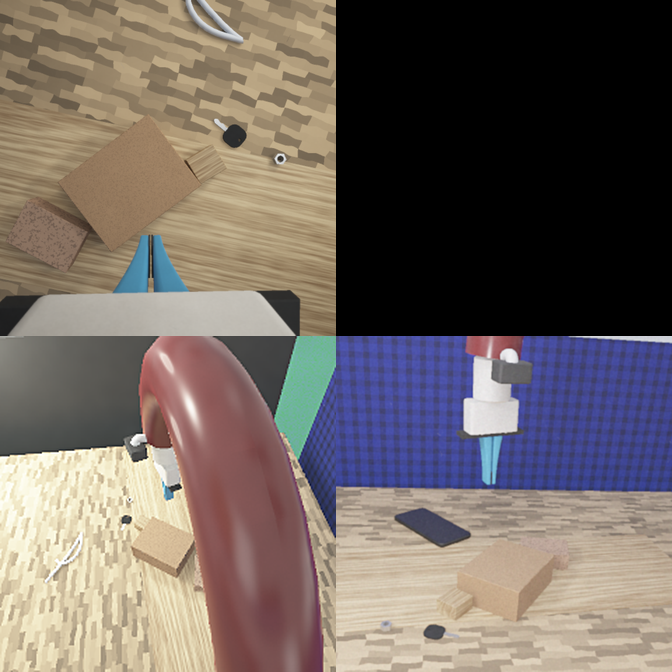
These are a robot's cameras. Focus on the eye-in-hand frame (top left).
[request] Gripper aimed at the block seen at (205, 163), within 2 inches? (yes/no)
[reply] no
[request] What distance lies between the key and the tips of the gripper? (in inches)
[reply] 8.2 inches
[request] sideways move needed to align with the nut? (in inches)
[reply] 6.5 inches to the right
[request] how about the nut, up or down from the gripper's centerline in the gripper cam?
[reply] up
[request] Teleop check — nudging the hand 3 inches forward, would it still be short of the block seen at (205, 163)? (yes/no)
[reply] yes
[request] How far forward until the jaws are level with the nut? (in inches)
[reply] 6.1 inches
